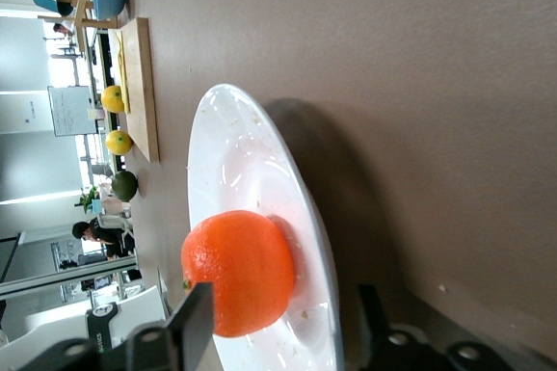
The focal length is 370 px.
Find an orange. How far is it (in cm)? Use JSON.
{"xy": [236, 251], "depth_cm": 20.3}
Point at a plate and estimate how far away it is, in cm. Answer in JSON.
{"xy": [243, 169], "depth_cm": 27.0}
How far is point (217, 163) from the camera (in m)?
0.286
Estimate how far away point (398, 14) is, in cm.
13.7
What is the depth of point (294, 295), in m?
0.223
